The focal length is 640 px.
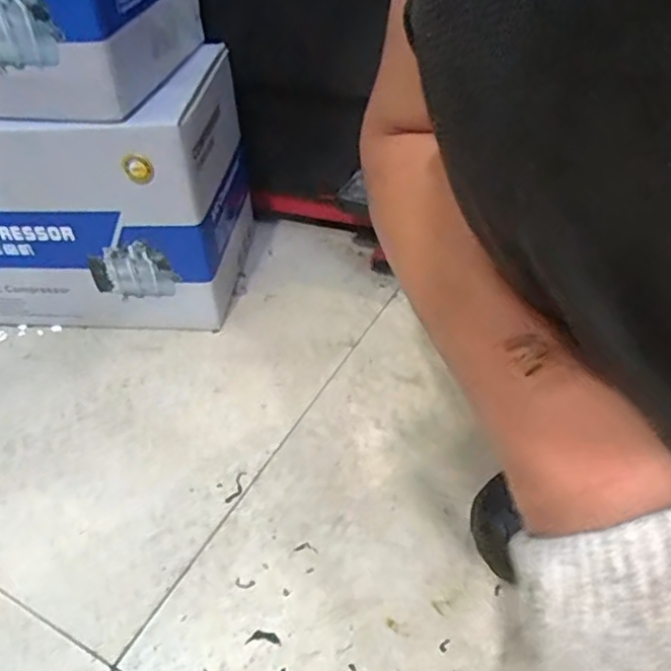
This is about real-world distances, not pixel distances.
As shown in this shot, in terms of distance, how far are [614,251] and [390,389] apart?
391mm

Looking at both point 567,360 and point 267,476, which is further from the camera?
point 267,476

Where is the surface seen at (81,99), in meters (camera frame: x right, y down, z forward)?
(-0.204, -0.189, 0.505)

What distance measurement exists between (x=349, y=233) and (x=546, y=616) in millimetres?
607

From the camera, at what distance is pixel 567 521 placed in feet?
0.743

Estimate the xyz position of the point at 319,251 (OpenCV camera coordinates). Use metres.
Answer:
(-0.020, -0.098, 0.755)

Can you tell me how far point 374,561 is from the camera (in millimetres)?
449

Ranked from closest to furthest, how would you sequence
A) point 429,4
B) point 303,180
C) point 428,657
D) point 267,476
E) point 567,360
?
point 429,4, point 567,360, point 428,657, point 267,476, point 303,180

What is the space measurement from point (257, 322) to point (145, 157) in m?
0.205

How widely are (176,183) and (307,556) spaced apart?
323 millimetres

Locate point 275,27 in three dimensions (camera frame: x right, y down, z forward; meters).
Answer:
(-0.058, -0.288, 0.606)

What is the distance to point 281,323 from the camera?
0.657 metres

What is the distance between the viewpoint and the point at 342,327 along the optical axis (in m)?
0.648

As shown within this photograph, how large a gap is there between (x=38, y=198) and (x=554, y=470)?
504mm

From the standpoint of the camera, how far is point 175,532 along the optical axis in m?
0.472

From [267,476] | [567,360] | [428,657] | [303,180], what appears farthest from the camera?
[303,180]

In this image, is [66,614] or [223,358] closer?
[66,614]

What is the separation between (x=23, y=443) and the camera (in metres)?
0.544

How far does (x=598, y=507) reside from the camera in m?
0.220

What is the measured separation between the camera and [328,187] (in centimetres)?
73.5

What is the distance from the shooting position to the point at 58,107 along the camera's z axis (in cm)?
51.1

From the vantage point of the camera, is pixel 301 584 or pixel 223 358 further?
pixel 223 358

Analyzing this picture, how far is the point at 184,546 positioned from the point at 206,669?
0.303 ft
